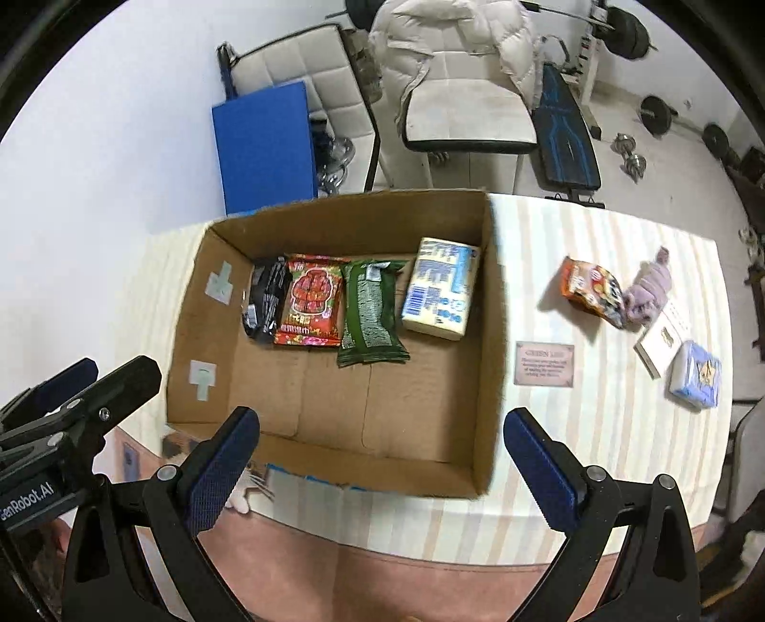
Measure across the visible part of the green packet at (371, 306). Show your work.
Real span ≈ 10.8 cm
Endpoints: (371, 259), (373, 363)
Span in pixels = √((373 − 371)² + (363 − 259)²) = 104 px
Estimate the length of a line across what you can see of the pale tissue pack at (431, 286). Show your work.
Real span ≈ 6.2 cm
Endpoints: (409, 282), (472, 295)
Span in pixels = √((472 − 409)² + (295 − 282)²) = 64 px
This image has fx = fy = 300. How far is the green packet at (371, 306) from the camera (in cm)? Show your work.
Depth = focal length × real span ÷ span in pixels = 300 × 10.8 ÷ 104 = 31.2 cm
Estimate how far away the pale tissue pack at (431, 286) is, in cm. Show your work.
Depth = focal length × real span ÷ span in pixels = 300 × 6.2 ÷ 64 = 29.1 cm
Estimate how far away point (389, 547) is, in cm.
27.8
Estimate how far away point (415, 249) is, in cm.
33.4
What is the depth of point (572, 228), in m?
0.30
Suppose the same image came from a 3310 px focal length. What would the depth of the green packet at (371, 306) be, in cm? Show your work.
Depth = focal length × real span ÷ span in pixels = 3310 × 10.8 ÷ 104 = 343.7 cm
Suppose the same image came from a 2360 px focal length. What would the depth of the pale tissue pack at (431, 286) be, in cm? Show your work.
Depth = focal length × real span ÷ span in pixels = 2360 × 6.2 ÷ 64 = 228.6 cm
